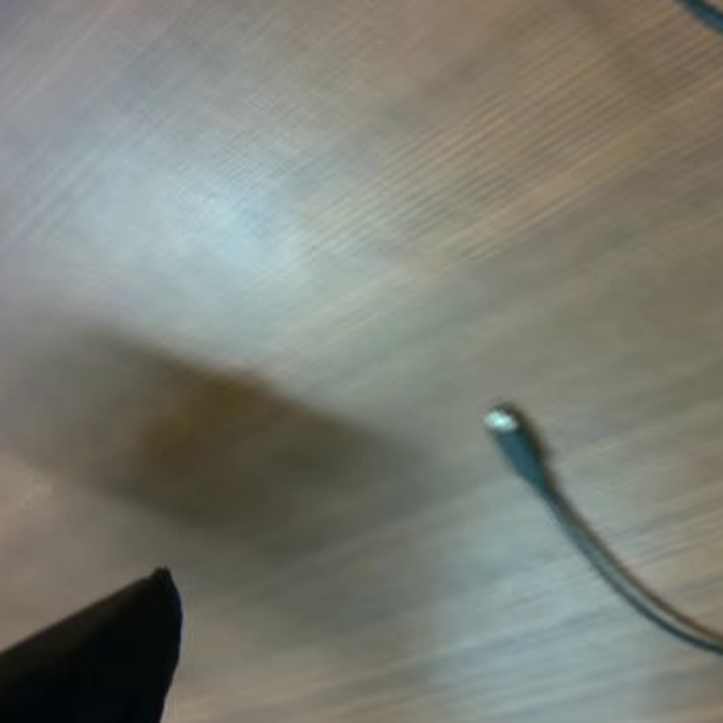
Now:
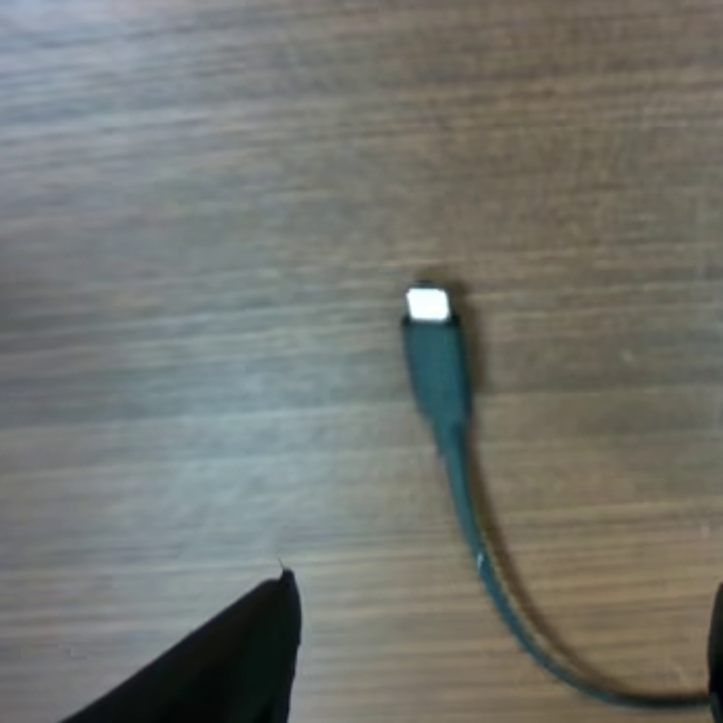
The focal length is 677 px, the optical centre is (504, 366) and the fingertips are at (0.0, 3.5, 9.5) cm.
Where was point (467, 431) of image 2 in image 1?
[548, 481]
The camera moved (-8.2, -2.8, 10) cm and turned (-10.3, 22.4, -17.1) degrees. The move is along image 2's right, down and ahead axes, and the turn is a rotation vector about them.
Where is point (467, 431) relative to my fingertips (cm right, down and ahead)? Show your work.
Same point in image 1: (548, 481)
Lens distortion: small
With the camera's turn undone = (548, 481) rotated by (10.3, -22.4, 17.1) degrees = (260, 329)
Parallax in x = 260 - 467 = -207 px
Pixels from centre = 260 - 504 = -244 px
Depth = (focal length × move right - pixels from centre × move ahead) / parallax = (677 × (-8.2) - (-244) × 10) / (-207) = (-5551.4 - (-2440)) / (-207) = -3111.4 / (-207) = 15.0 cm
Right of the camera = (x - centre x) × depth / focal length = (467 - 504) × 15.0 / 677 = -0.8 cm
Down from the camera = (y - centre y) × depth / focal length = (431 - 366) × 15.0 / 677 = 1.4 cm
From the fingertips = (right, down, depth) - fingertips = (-0.8, 1.4, 15.0) - (0.0, 3.5, 9.5) = (-0.8, -2.1, 5.5) cm
Between the fingers? no
